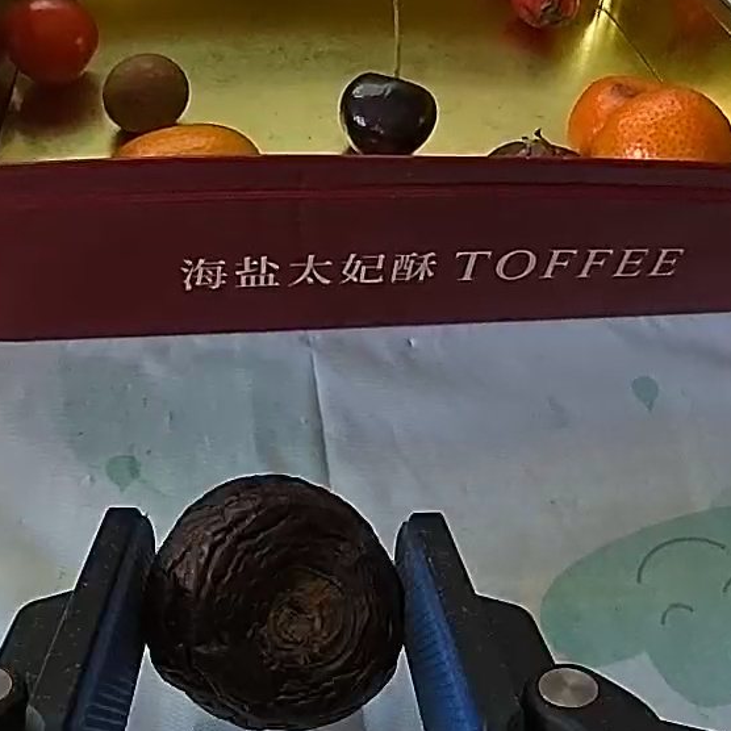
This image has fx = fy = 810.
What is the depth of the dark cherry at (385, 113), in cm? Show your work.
Actual size ≈ 2.8 cm
Edges: (339, 113), (437, 113)
Apparent size = 437 - 339 = 98 px
Distance = focal length × actual size / apparent size = 810 × 2.8 / 98 = 23.1 cm
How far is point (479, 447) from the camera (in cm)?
17.3
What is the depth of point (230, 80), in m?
0.260
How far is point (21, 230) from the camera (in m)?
0.162
